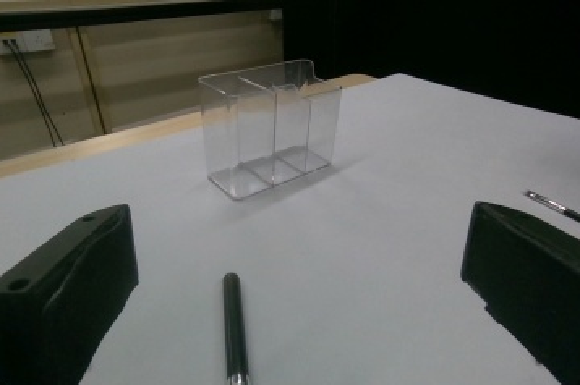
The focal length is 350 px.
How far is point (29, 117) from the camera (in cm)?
126.1
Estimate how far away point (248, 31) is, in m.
1.691
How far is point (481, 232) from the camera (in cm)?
8.3
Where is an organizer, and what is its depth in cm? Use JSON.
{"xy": [269, 105], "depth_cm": 29.4}
